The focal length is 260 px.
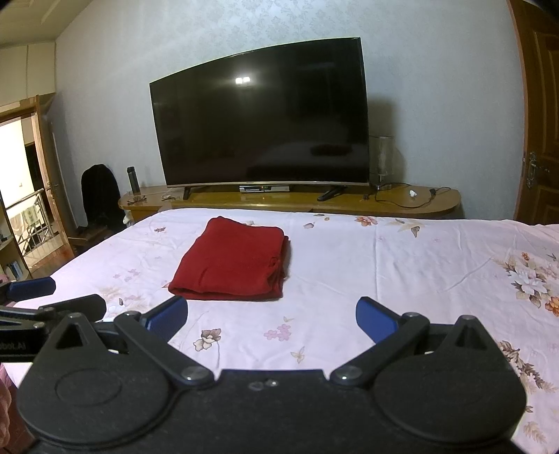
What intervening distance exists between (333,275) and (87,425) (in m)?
0.496

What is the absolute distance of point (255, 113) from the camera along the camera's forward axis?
3.710ft

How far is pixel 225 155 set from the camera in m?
1.289

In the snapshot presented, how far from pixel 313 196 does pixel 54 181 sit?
3.023 meters

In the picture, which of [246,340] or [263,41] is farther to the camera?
[263,41]

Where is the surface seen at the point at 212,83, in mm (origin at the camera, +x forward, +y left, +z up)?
(1113, 308, 789)

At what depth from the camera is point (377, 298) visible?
429 millimetres

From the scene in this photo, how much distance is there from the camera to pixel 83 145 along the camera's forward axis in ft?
6.596

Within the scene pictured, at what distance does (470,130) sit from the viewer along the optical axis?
3.323 feet

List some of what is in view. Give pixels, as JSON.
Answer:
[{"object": "open doorway", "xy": [21, 196]}]

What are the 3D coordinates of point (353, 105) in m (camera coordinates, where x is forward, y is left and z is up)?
(0.971, -0.341, 0.579)

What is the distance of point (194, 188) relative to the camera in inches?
61.95

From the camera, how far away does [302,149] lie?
1148 millimetres

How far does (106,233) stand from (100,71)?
1.566 m

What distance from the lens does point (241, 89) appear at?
3.572ft

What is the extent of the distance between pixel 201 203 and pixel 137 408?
1350 millimetres

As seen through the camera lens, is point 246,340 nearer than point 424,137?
Yes

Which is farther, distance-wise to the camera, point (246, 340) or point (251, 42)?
point (251, 42)
